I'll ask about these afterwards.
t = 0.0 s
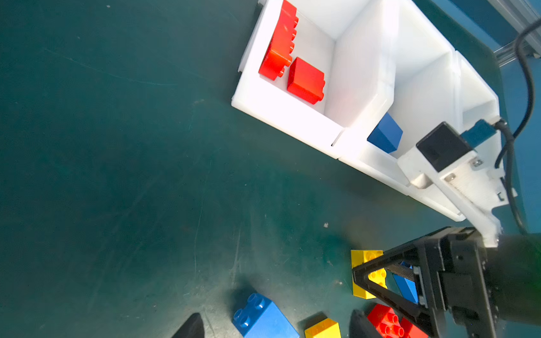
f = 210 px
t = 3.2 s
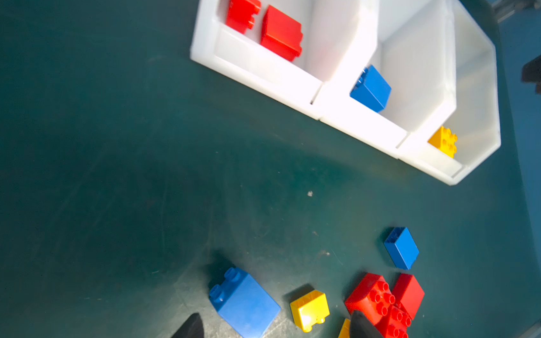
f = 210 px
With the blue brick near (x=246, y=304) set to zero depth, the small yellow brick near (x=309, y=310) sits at 37 millimetres.
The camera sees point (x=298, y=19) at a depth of 254 millimetres.
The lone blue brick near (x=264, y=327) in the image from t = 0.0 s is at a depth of 154 millimetres.
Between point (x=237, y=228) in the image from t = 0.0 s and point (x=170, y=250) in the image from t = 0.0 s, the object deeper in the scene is point (x=237, y=228) in the image from t = 0.0 s.
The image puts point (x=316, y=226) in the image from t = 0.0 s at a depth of 226 millimetres.
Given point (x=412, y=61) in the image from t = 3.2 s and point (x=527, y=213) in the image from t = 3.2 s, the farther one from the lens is point (x=527, y=213) in the image from t = 3.2 s.
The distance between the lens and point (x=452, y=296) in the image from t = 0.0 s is 137 millimetres.
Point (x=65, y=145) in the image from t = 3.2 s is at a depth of 145 millimetres.
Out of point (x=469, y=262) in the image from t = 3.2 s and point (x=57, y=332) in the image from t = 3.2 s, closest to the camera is point (x=57, y=332) in the image from t = 3.2 s.
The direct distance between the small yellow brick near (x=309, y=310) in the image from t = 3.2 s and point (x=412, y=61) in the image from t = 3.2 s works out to 289 millimetres.
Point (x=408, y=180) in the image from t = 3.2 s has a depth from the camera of 292 millimetres.
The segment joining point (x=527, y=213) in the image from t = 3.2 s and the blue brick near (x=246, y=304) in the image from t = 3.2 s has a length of 670 millimetres.
